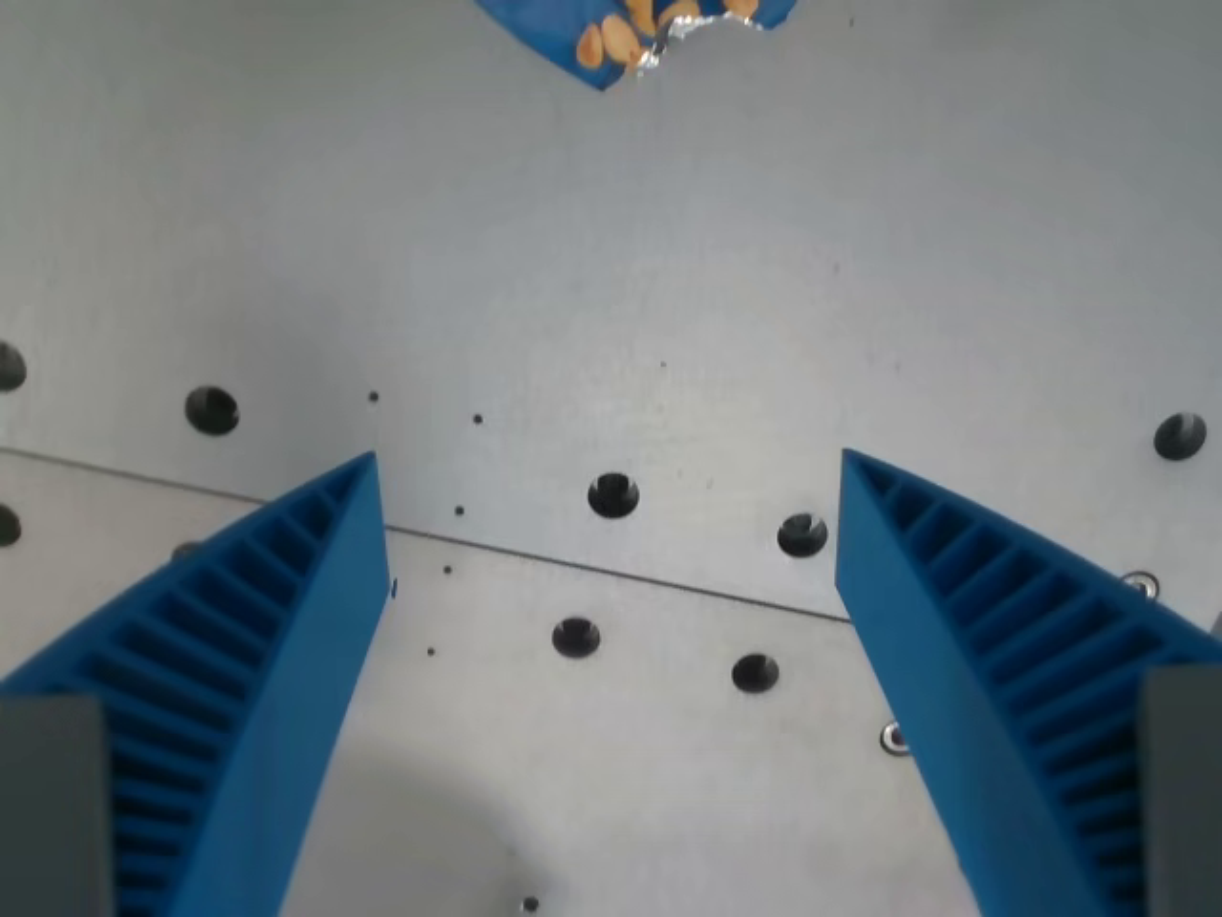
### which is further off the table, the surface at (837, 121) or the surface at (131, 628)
The surface at (131, 628)

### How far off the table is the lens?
36.6 centimeters

